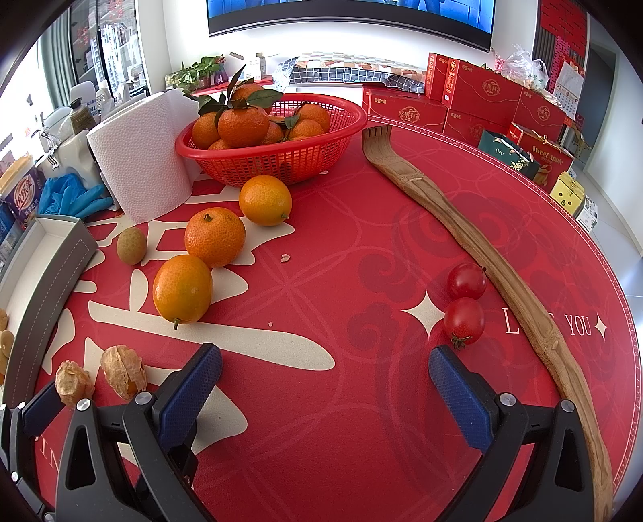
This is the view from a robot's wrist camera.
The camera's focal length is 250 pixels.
[request] For this image, is the surface at 471,416 less than 3 centimetres away from the camera?
A) Yes
B) No
[reply] B) No
[request] how far away is the surface at 262,151 from the surface at 353,269
A) 9.3 centimetres
B) 39.7 centimetres
C) 19.2 centimetres
D) 82.0 centimetres
[reply] A) 9.3 centimetres
[request] Give the depth of the surface at 262,151 relative to the camera.
A) 23.2 centimetres
B) 13.9 centimetres
C) 38.8 centimetres
D) 64.7 centimetres
[reply] B) 13.9 centimetres
[request] please estimate depth for the surface at 366,248
A) 6.2 centimetres
B) 15.6 centimetres
C) 9.8 centimetres
[reply] B) 15.6 centimetres
[request] Calculate the distance from the surface at 471,416 to the surface at 524,173.
A) 63.7 centimetres
B) 118.7 centimetres
C) 34.2 centimetres
D) 18.3 centimetres
[reply] B) 118.7 centimetres
